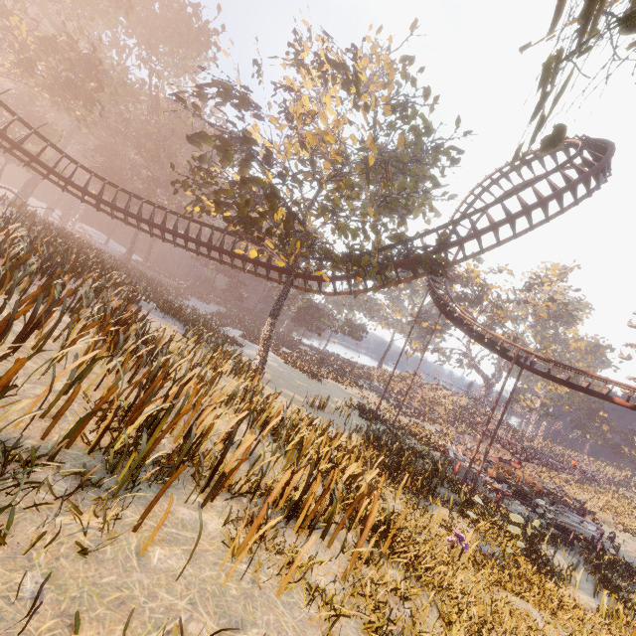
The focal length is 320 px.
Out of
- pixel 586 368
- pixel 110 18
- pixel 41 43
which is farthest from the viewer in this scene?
pixel 586 368

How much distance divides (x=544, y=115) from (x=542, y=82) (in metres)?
0.31

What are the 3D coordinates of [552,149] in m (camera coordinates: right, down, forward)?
(3.14, -2.26, 4.27)

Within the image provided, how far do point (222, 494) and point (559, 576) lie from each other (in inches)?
710

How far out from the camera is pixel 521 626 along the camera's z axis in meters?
7.00

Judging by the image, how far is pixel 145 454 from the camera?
449cm

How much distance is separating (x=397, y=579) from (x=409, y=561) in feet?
4.92

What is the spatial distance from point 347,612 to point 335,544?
178cm

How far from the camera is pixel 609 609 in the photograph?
1238 centimetres

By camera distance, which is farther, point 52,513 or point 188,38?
point 188,38

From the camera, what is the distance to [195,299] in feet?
214

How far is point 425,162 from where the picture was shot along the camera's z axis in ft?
64.1

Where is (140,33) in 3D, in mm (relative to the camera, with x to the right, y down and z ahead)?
(-24143, -38750, 43281)

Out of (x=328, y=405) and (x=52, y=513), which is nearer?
(x=52, y=513)

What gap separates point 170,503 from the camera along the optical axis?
3.21 meters

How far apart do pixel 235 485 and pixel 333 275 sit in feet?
46.3

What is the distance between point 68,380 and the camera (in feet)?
14.3

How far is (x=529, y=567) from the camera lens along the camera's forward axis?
10.5 meters

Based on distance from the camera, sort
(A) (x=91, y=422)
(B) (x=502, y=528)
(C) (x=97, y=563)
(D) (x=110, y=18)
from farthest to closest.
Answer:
1. (D) (x=110, y=18)
2. (B) (x=502, y=528)
3. (A) (x=91, y=422)
4. (C) (x=97, y=563)

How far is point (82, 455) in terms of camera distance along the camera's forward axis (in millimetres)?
4066

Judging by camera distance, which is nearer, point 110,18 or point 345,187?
point 345,187

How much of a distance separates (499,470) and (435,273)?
23825 mm

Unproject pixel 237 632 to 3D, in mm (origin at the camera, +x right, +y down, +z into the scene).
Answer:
(-776, 3012, 3045)
